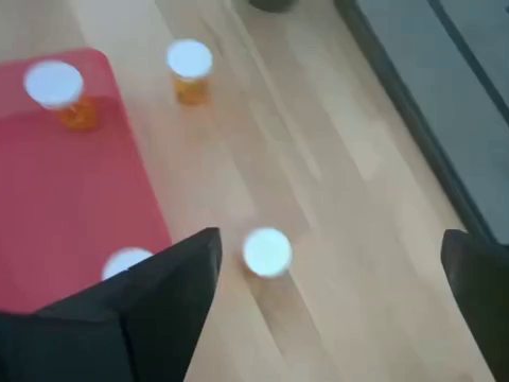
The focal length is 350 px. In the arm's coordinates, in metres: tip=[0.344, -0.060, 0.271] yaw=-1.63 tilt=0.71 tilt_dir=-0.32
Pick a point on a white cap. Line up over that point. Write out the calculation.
White cap: pixel (52, 81)
Going straight down, the gripper lands at: (250, 289)
Gap right in the picture ≈ -0.199 m
Gap up in the picture ≈ 0.178 m
Picture right, in the arm's axes = (cos(yaw), sin(yaw)) = (cos(-1.63), sin(-1.63)) = (-0.059, -0.998)
Picture up, in the arm's axes = (-sin(yaw), cos(yaw)) = (0.998, -0.059)
Move = gap right × picture right + gap up × picture up = -0.199 × (-0.059, -0.998) + 0.178 × (0.998, -0.059) = (0.189, 0.188) m
Goal = tip + move = (0.344, -0.060) + (0.189, 0.188) = (0.533, 0.128) m
Distance to move = √(0.189² + 0.188²) = 0.267 m
Lined up already (within 0.02 m)? 0.267 ≥ 0.02, so no
